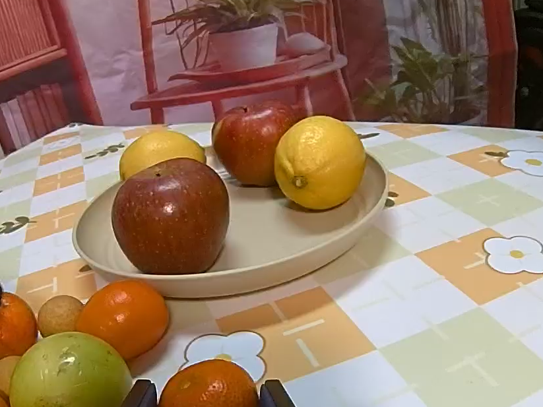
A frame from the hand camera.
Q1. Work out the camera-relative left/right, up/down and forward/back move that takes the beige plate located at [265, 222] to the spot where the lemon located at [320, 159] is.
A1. right by 2.8 centimetres, up by 3.2 centimetres, back by 3.4 centimetres

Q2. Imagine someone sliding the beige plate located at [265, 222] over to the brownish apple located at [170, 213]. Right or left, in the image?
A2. left

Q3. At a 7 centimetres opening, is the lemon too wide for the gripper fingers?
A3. no

